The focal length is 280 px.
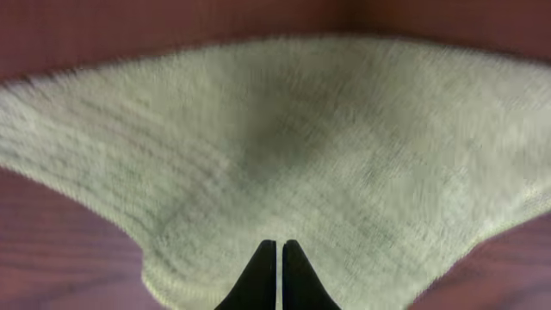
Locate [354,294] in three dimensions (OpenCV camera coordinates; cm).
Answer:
(4.8, 8.7, 17.4)

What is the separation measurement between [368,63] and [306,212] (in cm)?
9.0

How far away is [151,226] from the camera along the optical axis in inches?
6.25

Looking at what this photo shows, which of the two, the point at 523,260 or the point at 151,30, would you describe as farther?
the point at 523,260

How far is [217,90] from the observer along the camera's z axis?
15.0cm

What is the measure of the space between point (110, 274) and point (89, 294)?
0.019 metres

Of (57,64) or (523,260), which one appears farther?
(523,260)

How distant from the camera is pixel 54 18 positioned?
0.475ft

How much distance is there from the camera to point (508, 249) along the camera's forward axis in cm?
17.8

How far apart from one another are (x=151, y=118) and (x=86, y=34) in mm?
56

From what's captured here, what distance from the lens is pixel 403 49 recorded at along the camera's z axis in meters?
0.149

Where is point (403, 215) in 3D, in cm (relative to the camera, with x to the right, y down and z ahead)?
(7.3, 3.5, 16.2)

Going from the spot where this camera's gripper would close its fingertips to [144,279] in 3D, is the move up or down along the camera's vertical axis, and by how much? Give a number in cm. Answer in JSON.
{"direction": "down", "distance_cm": 4.0}

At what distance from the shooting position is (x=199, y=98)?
15.0cm

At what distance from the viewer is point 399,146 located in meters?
0.155

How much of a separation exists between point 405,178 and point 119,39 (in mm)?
175

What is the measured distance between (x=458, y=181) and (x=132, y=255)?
7.73 inches

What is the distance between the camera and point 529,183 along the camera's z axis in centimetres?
16.3

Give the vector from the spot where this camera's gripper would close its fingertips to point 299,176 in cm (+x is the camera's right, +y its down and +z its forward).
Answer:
(1.3, -2.2, 6.4)

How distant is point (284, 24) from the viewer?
0.149m

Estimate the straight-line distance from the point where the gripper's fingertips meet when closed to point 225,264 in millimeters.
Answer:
82

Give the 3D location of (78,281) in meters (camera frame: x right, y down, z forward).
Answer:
(-0.119, 0.075, 0.166)

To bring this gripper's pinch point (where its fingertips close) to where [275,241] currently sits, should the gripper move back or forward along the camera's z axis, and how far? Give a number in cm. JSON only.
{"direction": "forward", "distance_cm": 6.9}

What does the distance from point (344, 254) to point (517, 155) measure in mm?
114

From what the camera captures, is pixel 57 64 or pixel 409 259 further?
pixel 409 259
